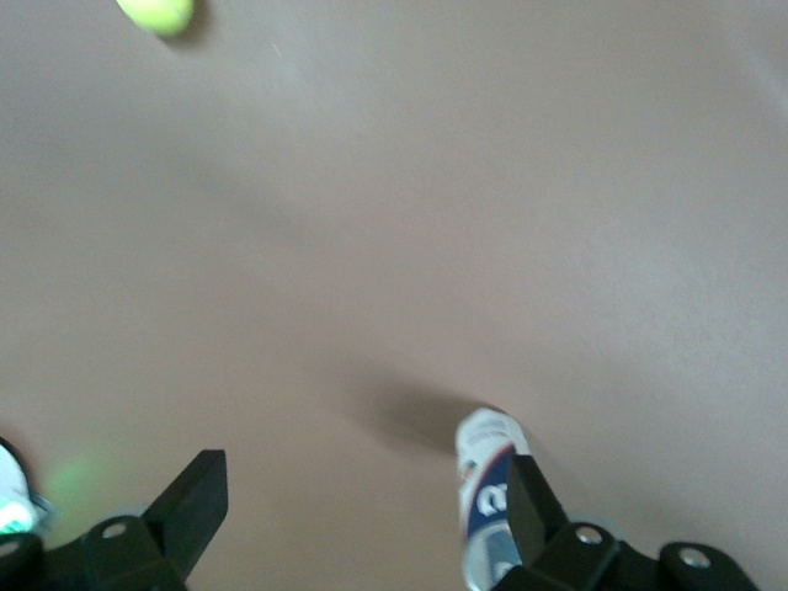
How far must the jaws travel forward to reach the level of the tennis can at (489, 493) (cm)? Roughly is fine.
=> About 21 centimetres.
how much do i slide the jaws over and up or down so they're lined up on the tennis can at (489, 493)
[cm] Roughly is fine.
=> 8 centimetres to the right and 11 centimetres down.
